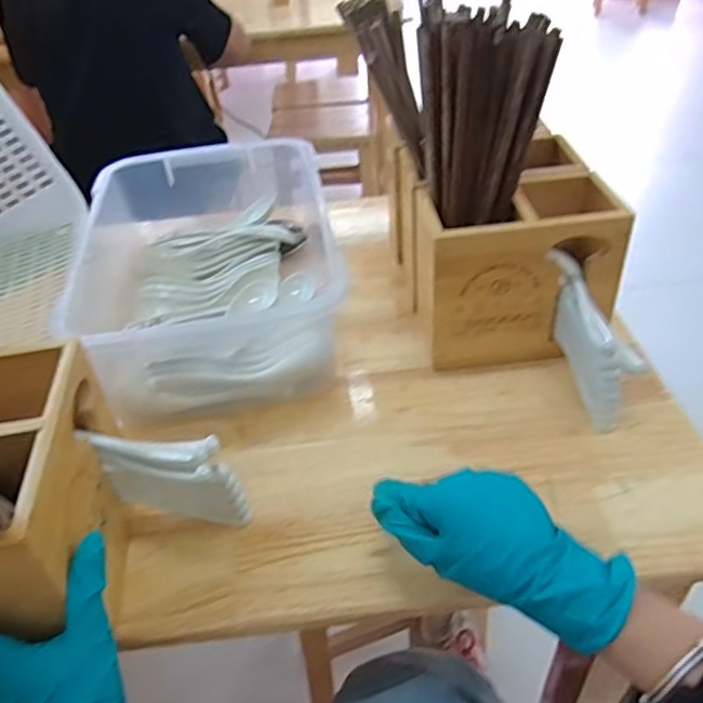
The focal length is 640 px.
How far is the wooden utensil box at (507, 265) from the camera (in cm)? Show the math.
Opposite edges: (390, 228), (633, 228)
Actual size ≈ 23.8 cm
Apparent size = 633 - 390 = 243 px
Distance = focal length × actual size / apparent size = 640 × 23.8 / 243 = 62.7 cm
